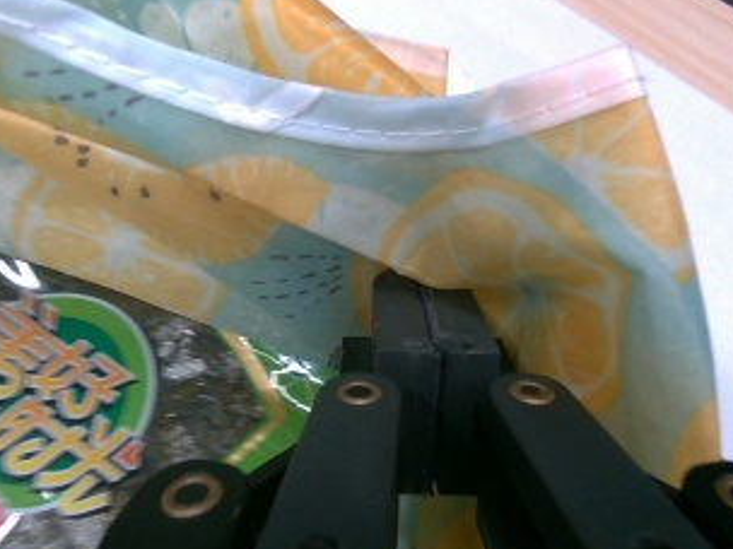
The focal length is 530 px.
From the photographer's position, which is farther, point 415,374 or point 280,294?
point 280,294

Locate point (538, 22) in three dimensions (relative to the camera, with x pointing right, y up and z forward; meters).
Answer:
(0.071, 0.103, 0.214)

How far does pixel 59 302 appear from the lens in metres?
0.13

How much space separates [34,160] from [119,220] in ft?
0.08

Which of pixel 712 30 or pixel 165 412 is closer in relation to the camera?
pixel 165 412

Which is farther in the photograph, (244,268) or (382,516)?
(244,268)

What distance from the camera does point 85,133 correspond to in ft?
0.40

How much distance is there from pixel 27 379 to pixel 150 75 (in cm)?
8.1

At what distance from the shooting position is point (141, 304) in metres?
0.12

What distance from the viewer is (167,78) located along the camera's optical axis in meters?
0.09

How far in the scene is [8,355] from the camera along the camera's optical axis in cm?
12.7

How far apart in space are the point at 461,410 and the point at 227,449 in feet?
0.22

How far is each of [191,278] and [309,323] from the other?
0.090 feet

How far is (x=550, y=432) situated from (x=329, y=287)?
5.9 cm

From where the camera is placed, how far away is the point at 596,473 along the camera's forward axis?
5.6 cm

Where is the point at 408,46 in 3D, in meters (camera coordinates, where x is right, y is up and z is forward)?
(0.016, 0.086, 0.198)

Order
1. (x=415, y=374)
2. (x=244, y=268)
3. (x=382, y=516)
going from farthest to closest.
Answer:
(x=244, y=268), (x=415, y=374), (x=382, y=516)

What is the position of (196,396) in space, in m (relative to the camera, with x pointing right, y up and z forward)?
(-0.041, -0.029, 0.126)

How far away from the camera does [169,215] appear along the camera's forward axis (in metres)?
0.11

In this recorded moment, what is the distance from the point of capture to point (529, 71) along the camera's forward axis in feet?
0.66

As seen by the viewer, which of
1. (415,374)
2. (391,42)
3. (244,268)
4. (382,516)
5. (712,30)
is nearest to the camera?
(382,516)

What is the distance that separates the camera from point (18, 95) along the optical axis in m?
0.12

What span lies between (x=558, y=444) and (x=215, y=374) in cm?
9.0
